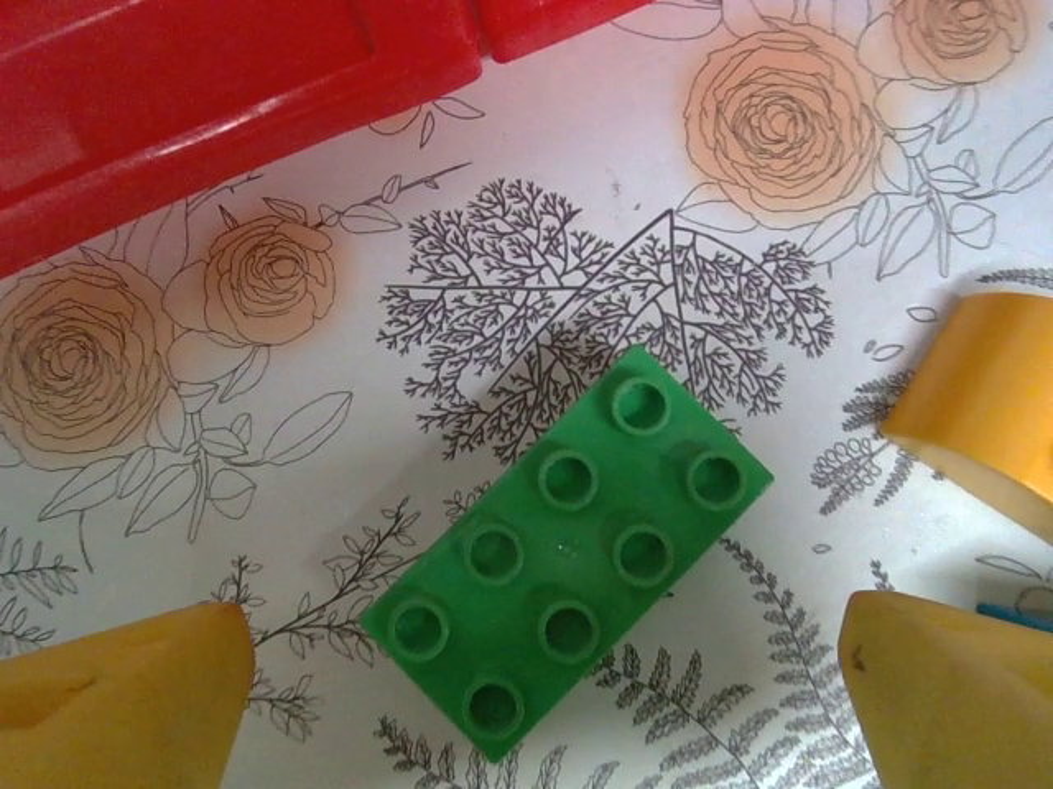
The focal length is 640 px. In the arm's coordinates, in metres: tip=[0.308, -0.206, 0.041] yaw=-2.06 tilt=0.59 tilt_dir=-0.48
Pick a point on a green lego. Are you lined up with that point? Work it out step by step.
Green lego: pixel (499, 620)
Spot straight below the gripper: (544, 623)
Error right in the picture ≈ -0.007 m
Error up in the picture ≈ 0.001 m
Picture right, in the arm's axes = (cos(yaw), sin(yaw)) = (cos(-2.06), sin(-2.06)) = (-0.470, -0.883)
Picture up, in the arm's axes = (-sin(yaw), cos(yaw)) = (0.883, -0.470)
Move = error right × picture right + error up × picture up = -0.007 × (-0.470, -0.883) + 0.001 × (0.883, -0.470) = (0.004, 0.006) m
Goal = tip + move = (0.308, -0.206) + (0.004, 0.006) = (0.312, -0.200) m
Length of the move = √(0.004² + 0.006²) = 0.007 m
Lined up (within 0.02 m)? 0.007 < 0.02, so yes
